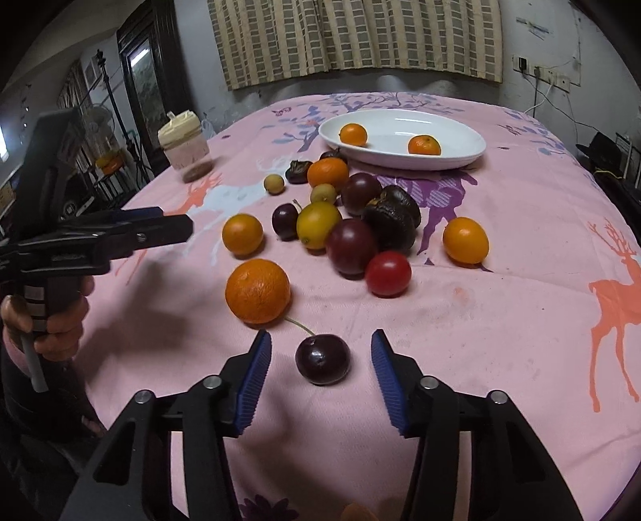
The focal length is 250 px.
**Before I do anything, I need to know how wide the red tomato is. A rough figure will do.**
3 cm

**quick check: the dark cherry or the big orange closer to cam?**
the dark cherry

**Checking: how far is the red tomato located at (388,273) from the dark cherry located at (323,360)? A rough figure will do.**
7 cm

